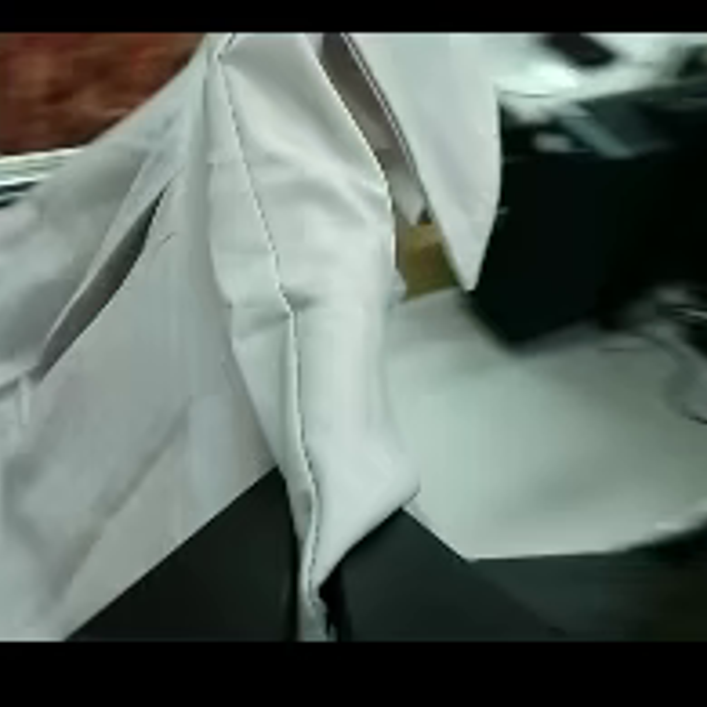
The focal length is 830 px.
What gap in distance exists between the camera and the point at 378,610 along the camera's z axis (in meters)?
0.100

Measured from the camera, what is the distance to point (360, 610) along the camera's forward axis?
0.330 ft

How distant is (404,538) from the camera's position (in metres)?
0.118

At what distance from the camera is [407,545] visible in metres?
0.116

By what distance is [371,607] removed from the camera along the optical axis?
0.101 meters
